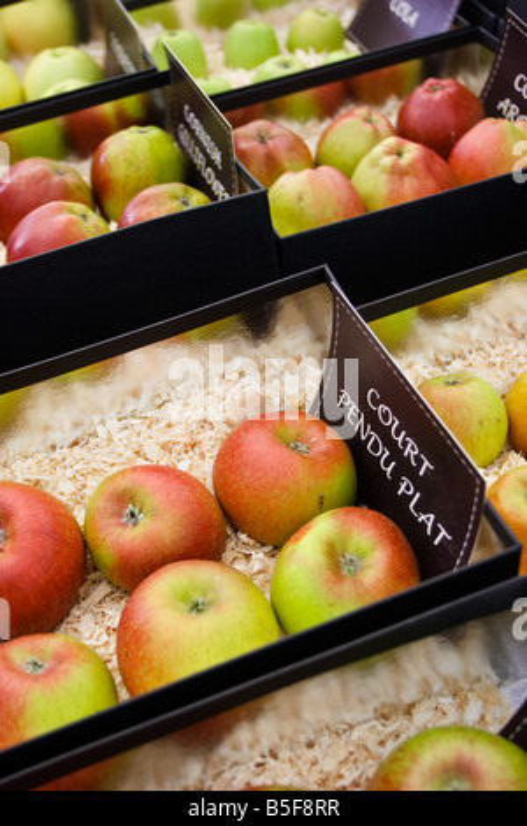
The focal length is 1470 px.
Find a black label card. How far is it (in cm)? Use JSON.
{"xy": [401, 445], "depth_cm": 70.6}
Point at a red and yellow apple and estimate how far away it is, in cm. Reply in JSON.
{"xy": [339, 566], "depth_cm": 67.6}
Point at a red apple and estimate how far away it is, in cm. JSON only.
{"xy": [190, 623], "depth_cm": 64.6}
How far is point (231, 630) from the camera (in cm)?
64.9
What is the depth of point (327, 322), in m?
0.771
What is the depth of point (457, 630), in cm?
63.2
